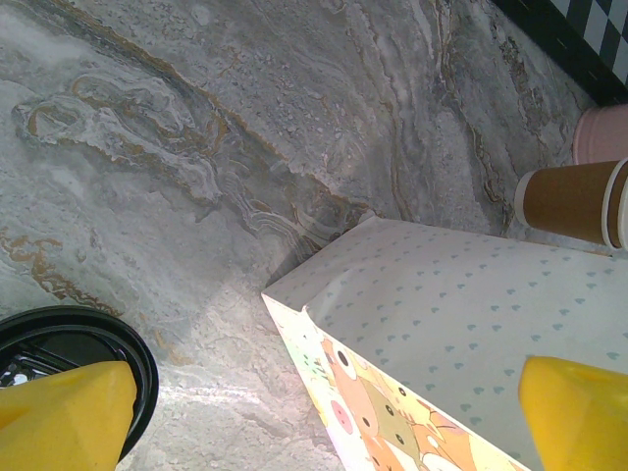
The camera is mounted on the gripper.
What's the distance to the surface at (x=369, y=305) from the camera position? No need to be exact.
approximately 20 centimeters
Estimate, in the real 3D scene, the distance from the surface at (x=528, y=332) to the surface at (x=36, y=436). No need to be exact.
approximately 15 centimeters
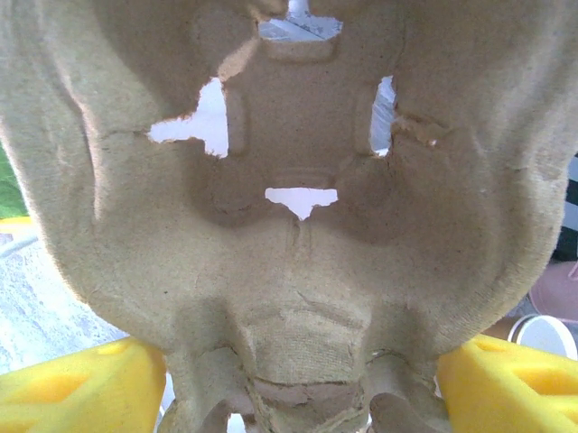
What's the distance to the surface at (x=163, y=88) from the camera position? No need to be exact.
approximately 8 centimeters
Estimate, in the real 3D scene, the distance from the surface at (x=61, y=418) to the surface at (x=311, y=244). No need to be exact.
approximately 6 centimeters
